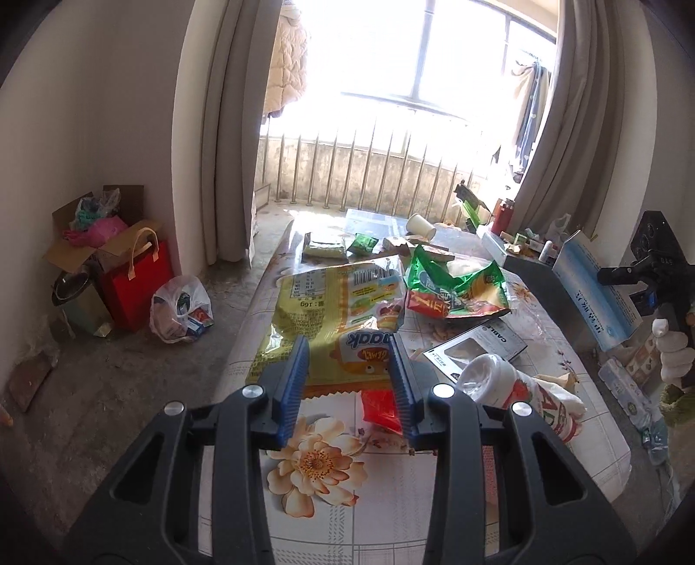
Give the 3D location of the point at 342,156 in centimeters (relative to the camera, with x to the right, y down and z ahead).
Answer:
(-5.6, -99.9, 206.5)

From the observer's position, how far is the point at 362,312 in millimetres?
138

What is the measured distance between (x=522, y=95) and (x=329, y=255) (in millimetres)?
1894

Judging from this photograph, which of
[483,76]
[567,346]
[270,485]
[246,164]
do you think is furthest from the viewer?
[483,76]

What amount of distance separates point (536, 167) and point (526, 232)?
1.145 ft

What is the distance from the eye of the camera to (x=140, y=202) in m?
0.839

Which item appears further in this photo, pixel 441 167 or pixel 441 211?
pixel 441 211

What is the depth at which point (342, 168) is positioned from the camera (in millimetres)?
2123

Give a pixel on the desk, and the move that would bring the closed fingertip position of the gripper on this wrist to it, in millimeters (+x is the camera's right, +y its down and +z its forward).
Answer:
(391, 491), offset (39, 163, 56)

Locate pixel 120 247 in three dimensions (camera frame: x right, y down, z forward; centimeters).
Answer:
(-80.8, -10.2, 68.3)

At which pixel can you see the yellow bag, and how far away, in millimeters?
(335, 317), 140 millimeters

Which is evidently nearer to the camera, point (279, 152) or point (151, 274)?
point (151, 274)

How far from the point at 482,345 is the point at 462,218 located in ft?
7.039

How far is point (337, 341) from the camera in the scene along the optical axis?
122 mm

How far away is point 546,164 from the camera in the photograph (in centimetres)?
100.7

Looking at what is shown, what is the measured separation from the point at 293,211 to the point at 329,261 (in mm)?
1746

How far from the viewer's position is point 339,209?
231.6 cm

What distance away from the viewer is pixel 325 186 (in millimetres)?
2218

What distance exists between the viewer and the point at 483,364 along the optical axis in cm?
21.6
